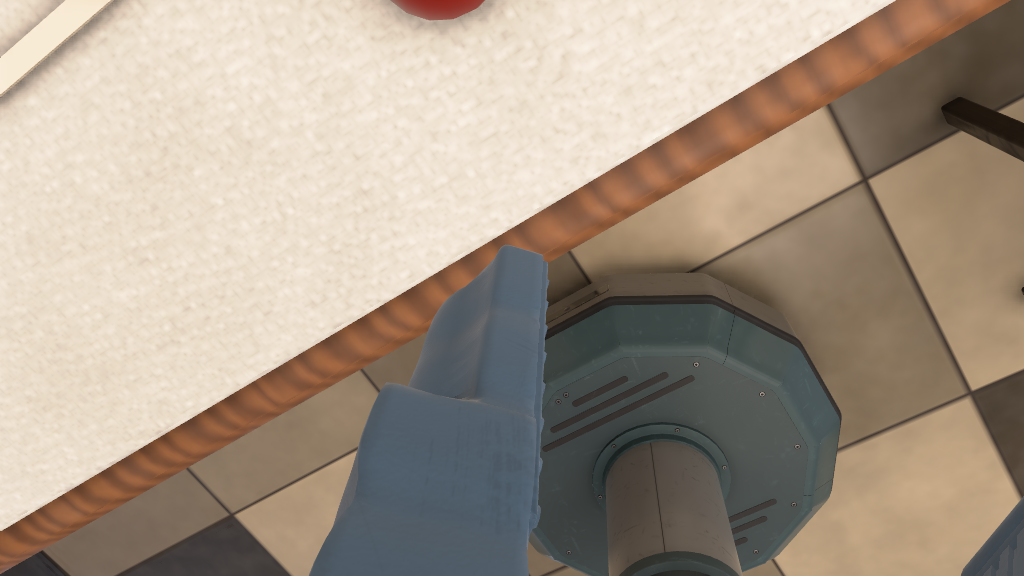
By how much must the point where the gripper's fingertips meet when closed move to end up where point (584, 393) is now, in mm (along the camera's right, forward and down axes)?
(98, 910, 139)

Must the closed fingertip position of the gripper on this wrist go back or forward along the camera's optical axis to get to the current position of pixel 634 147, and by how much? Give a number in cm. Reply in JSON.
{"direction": "forward", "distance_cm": 16.2}

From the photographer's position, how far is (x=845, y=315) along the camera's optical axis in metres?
1.19

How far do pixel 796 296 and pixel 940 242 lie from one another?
0.22 meters

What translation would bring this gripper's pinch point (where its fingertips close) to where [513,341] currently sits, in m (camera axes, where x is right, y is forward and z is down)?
(-0.003, -0.038, 0.000)

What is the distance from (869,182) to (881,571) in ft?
2.45

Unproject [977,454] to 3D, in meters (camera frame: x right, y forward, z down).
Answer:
(0.778, 1.277, 0.278)

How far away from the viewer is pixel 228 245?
34.6 cm

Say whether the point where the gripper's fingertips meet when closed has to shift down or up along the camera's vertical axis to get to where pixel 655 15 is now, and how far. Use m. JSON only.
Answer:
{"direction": "up", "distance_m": 0.111}

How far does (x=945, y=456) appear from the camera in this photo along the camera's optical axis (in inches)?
50.53

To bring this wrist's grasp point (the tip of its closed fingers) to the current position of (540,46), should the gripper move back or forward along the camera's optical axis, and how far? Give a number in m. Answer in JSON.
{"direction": "forward", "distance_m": 0.148}

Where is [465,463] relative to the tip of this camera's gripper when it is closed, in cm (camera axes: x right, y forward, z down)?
(-0.8, -6.7, 1.2)

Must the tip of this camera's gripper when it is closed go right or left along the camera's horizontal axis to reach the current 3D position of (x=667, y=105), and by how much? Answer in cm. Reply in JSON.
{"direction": "right", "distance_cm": 5.9}

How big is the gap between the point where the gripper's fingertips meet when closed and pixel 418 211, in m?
0.19

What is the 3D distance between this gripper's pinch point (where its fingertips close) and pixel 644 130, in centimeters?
18.1

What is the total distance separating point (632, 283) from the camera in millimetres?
1108

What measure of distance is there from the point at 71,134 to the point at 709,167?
277 millimetres

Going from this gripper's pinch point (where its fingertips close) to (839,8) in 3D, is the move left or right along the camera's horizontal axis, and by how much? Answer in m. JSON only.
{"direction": "right", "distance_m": 0.119}

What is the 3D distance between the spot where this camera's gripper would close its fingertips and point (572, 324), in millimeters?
936

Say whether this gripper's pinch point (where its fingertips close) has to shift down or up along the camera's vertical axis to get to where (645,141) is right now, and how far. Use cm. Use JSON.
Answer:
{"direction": "up", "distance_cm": 6.7}
